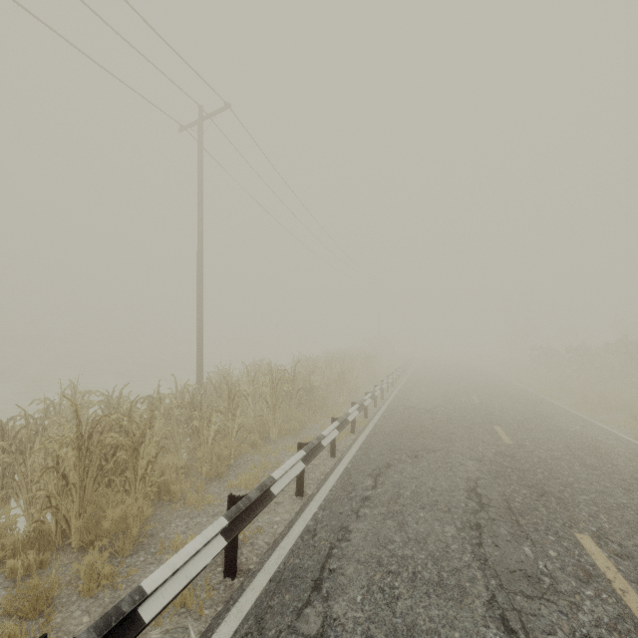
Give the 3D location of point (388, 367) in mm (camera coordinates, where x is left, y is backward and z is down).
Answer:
(-6268, -28859, 4374)

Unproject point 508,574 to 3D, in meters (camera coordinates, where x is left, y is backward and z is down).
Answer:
(-2.08, -3.49, 2.80)

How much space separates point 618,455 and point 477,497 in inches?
207

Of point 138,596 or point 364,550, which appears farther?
point 364,550

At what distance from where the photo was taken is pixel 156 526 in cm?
461

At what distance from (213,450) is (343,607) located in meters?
3.95

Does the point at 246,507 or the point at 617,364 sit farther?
the point at 617,364

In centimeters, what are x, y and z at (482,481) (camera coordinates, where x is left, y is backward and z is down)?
(-299, -582, 297)

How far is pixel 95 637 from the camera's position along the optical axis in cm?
189

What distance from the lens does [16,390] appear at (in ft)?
57.6

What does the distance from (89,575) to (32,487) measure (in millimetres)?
2737

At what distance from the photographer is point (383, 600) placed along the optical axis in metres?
3.14

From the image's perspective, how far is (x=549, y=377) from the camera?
87.2 ft

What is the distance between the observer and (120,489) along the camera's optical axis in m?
4.34

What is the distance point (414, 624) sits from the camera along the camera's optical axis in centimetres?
287

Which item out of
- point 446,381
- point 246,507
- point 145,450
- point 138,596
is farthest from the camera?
point 446,381

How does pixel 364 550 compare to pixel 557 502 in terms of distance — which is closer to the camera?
pixel 364 550

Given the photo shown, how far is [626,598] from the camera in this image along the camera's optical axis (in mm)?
3195

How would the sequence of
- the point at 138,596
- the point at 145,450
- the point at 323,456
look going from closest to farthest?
the point at 138,596
the point at 145,450
the point at 323,456

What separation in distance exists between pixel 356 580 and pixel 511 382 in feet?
76.3

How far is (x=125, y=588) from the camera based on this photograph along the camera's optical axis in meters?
3.48
